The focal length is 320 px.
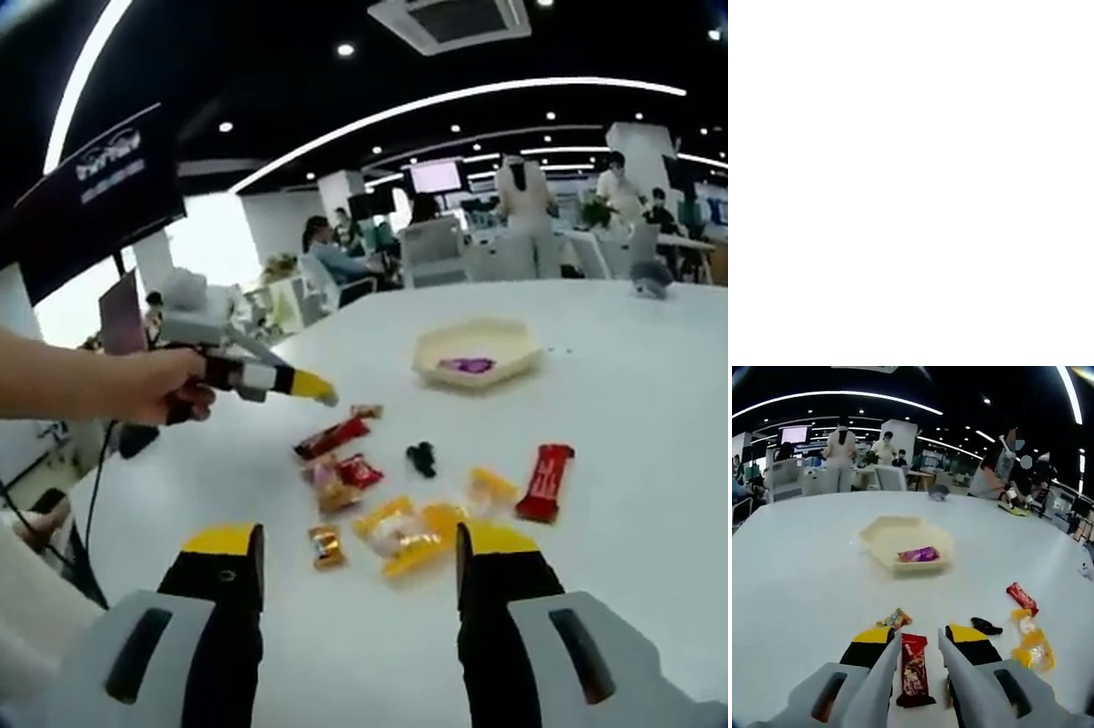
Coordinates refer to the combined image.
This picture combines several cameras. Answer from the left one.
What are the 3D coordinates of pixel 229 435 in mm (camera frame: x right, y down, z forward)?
(-204, 108, 449)

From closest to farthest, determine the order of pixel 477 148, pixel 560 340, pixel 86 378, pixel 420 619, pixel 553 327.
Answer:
pixel 420 619
pixel 86 378
pixel 560 340
pixel 553 327
pixel 477 148

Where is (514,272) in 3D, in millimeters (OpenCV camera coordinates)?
(1111, -684, 2118)

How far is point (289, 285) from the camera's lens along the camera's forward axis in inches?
148.27

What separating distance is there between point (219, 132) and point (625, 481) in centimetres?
434.0

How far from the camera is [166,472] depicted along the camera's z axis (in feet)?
1.268

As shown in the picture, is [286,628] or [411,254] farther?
[411,254]

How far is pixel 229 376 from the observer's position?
28.1 centimetres

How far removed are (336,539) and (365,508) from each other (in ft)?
0.146

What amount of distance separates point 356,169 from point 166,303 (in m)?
6.017

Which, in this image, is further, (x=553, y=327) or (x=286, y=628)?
(x=553, y=327)

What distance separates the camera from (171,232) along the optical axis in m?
3.968

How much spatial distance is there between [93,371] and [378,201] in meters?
3.987

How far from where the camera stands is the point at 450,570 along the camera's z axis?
18.7cm

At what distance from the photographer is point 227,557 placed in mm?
76

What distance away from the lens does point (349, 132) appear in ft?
13.517

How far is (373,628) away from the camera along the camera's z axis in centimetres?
15.6

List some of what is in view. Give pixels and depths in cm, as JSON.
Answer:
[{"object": "container", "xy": [514, 343], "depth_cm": 48.1}, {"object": "gold candy", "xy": [323, 544], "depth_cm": 22.5}, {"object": "red bar", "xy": [332, 437], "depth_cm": 36.8}, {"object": "red pack", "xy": [352, 473], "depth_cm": 29.8}]
